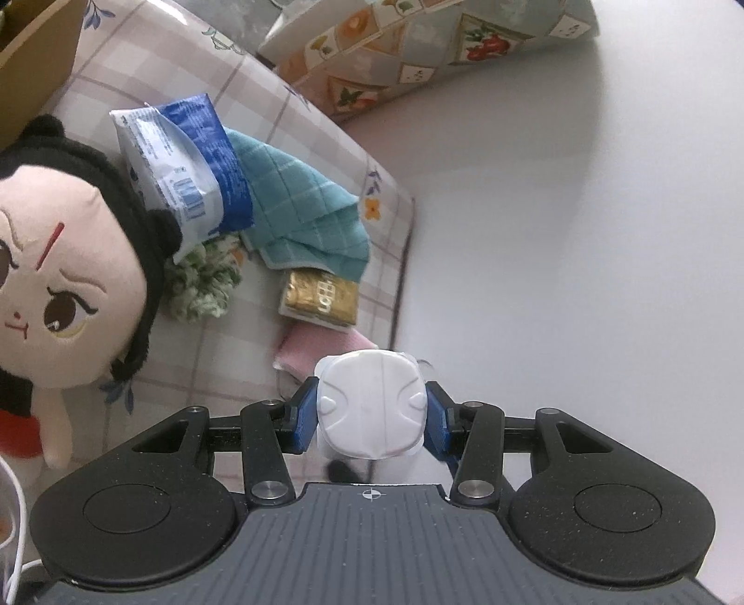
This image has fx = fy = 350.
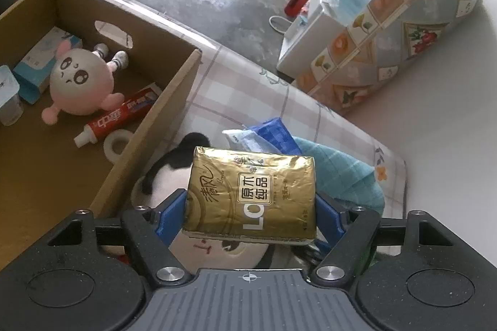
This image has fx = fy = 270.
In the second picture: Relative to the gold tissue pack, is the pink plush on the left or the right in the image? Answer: left
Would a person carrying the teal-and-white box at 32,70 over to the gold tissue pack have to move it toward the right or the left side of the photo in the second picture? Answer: right
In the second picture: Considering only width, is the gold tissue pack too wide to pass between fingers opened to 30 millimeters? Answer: Yes.
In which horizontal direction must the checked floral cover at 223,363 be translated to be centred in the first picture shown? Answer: right
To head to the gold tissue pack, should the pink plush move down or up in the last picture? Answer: down
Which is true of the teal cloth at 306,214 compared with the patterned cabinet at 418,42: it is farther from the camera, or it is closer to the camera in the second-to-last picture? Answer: closer
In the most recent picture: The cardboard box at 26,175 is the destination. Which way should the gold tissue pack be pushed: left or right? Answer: left
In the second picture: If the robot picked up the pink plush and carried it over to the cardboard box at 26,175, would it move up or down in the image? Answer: down
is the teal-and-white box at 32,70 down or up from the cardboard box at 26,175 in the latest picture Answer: up
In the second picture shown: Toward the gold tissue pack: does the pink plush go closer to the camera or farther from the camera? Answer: closer
